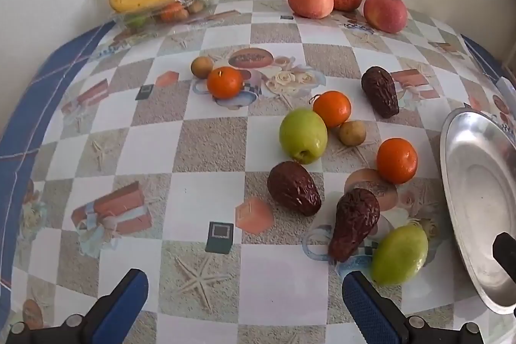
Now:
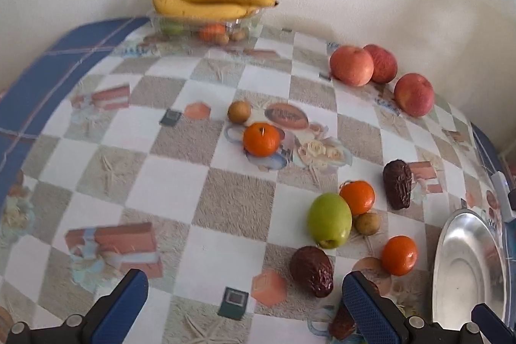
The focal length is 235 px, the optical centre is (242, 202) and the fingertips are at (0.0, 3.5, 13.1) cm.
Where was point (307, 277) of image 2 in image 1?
[283, 191]
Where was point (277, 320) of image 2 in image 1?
[267, 247]
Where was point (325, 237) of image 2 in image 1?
[297, 149]
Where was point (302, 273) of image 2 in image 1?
[276, 188]
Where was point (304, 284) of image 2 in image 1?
[286, 201]
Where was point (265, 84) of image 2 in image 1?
[227, 38]
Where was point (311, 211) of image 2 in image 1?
[281, 129]
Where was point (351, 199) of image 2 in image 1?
[324, 111]
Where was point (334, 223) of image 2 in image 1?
[301, 132]
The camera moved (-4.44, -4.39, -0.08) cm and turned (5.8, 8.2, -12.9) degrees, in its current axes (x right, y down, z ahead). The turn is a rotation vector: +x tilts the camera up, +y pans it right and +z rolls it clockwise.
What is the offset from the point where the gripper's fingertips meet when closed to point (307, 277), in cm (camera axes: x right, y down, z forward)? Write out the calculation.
Match in image 1: (283, 191)
Lens distortion: small
Corrected for the turn = (283, 191) rotated by (-5.8, -8.2, 12.9) degrees = (248, 220)
Shift in x = 248 - 307 = -59 px
Pixels from centre = 248 - 242 = 6 px
Depth = (focal length * move right - pixels from centre * move ahead) / shift = (235 * (-4.44) - 6 * (-0.08)) / (-59) = (-1043.4 - (-0.48)) / (-59) = -1042.92 / (-59) = 17.7 cm
Right of the camera: about 5.2 cm
Down from the camera: about 6.1 cm
From the fingertips = (right, down, depth) - fingertips = (5.2, 6.1, 17.7) - (0.0, 3.5, 13.1) = (5.2, 2.6, 4.6) cm
Between the fingers? no
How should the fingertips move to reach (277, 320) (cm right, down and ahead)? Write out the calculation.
Match in image 1: (267, 247)
Lens distortion: large, but it has little effect on this depth
Corrected for the turn = (267, 247) rotated by (-5.8, -8.2, 12.9) degrees = (220, 273)
Shift in x = 220 - 277 = -57 px
Pixels from centre = 220 - 242 = -22 px
Depth = (focal length * move right - pixels from centre * move ahead) / shift = (235 * (-4.44) - (-22) * (-0.08)) / (-57) = (-1043.4 - 1.76) / (-57) = -1045.16 / (-57) = 18.3 cm
Right of the camera: about 3.0 cm
Down from the camera: about 10.3 cm
From the fingertips = (right, down, depth) - fingertips = (3.0, 10.3, 18.3) - (0.0, 3.5, 13.1) = (3.0, 6.8, 5.2) cm
Between the fingers? no
